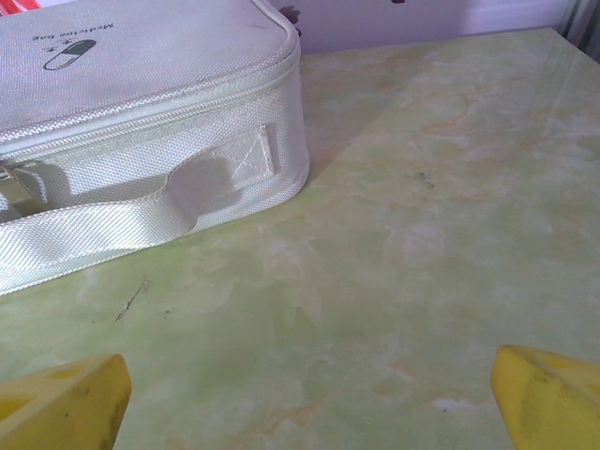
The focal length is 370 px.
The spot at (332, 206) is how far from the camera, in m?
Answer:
0.234
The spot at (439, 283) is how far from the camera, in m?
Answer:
0.188
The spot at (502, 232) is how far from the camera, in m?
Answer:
0.207
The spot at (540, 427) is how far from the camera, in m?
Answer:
0.076
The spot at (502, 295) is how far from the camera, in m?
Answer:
0.180
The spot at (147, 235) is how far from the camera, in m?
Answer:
0.183
